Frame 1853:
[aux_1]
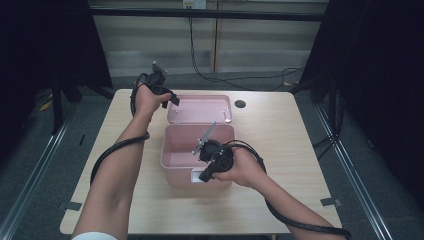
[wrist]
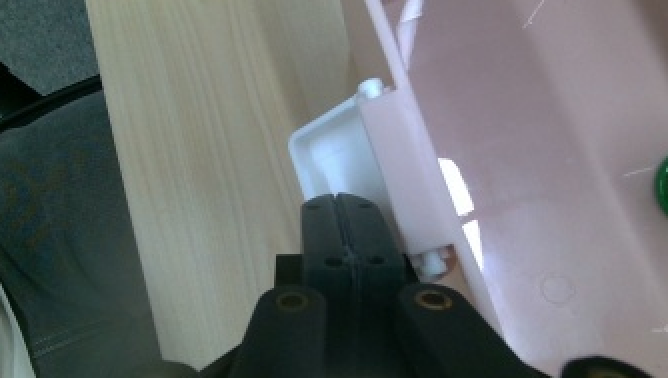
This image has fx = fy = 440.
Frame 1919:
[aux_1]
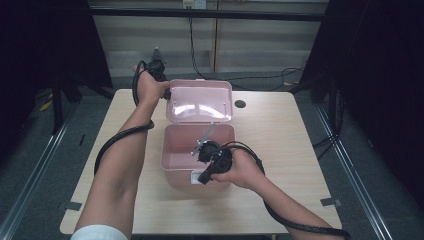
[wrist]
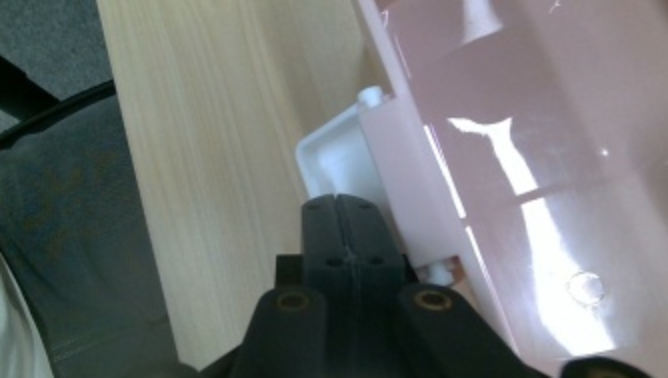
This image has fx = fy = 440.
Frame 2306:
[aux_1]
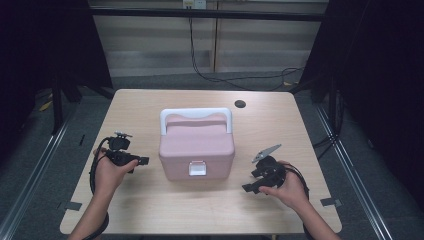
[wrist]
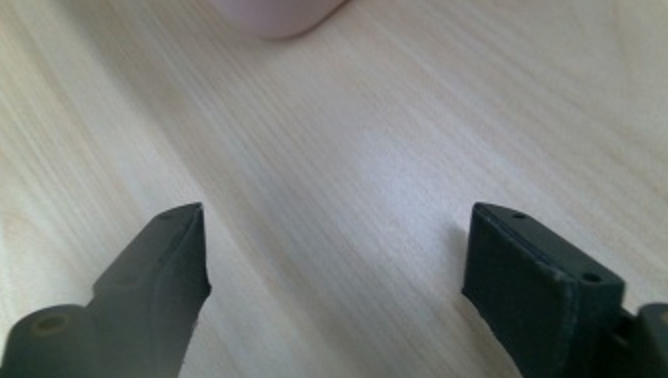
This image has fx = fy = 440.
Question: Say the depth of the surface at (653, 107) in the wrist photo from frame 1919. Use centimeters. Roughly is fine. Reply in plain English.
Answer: From the lens, the surface at (653, 107) in the wrist photo from frame 1919 is about 20 cm away.

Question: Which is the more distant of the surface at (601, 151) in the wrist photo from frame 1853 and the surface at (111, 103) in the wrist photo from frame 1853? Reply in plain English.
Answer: Checking the surface at (601, 151) in the wrist photo from frame 1853 against the surface at (111, 103) in the wrist photo from frame 1853, the farther from the camera turns out to be the surface at (111, 103) in the wrist photo from frame 1853.

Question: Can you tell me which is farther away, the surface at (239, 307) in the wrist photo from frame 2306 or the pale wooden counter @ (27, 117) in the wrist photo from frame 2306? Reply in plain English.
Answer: Of the surface at (239, 307) in the wrist photo from frame 2306 and the pale wooden counter @ (27, 117) in the wrist photo from frame 2306, the camera is farther from the pale wooden counter @ (27, 117) in the wrist photo from frame 2306.

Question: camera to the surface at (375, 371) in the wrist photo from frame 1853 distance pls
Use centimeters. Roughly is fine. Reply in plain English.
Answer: Seen from the camera, the surface at (375, 371) in the wrist photo from frame 1853 lies at a depth of 8 cm.

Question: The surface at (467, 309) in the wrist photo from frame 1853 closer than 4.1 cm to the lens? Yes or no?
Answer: no

